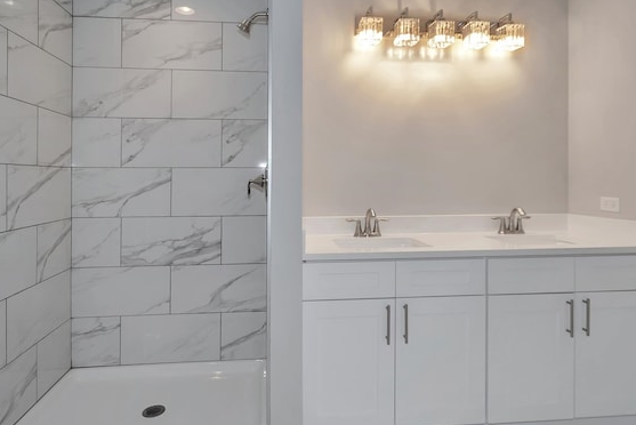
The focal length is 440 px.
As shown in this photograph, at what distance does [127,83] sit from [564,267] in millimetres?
2340

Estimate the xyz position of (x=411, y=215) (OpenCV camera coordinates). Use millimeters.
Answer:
(535, 17, 2578)

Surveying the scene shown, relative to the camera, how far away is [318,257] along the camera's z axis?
185 cm

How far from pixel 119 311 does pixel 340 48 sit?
1891 mm

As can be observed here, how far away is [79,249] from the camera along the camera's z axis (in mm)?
2335

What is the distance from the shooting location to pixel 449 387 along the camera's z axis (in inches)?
77.3

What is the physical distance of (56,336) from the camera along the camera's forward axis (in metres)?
2.17

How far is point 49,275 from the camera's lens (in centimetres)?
210

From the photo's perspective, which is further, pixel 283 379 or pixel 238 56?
pixel 238 56

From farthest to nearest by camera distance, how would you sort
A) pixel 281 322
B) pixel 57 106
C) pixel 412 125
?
pixel 412 125
pixel 57 106
pixel 281 322

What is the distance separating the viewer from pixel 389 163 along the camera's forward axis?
8.37 feet

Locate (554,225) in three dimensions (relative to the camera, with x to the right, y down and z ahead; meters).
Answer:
(1.39, 0.08, 2.68)

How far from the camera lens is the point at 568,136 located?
2689 millimetres

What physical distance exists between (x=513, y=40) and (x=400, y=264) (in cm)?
152

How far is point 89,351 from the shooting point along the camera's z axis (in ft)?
7.73

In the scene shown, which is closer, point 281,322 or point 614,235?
point 281,322

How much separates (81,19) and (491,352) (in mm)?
2607

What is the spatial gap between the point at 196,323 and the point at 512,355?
1.60 meters

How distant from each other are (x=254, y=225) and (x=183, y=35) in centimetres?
110

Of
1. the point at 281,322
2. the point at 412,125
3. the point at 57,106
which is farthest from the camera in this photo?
the point at 412,125

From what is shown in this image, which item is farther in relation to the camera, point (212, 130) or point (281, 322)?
point (212, 130)

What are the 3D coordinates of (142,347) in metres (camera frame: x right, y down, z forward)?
(-0.97, 0.74, 2.40)

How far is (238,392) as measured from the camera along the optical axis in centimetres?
232
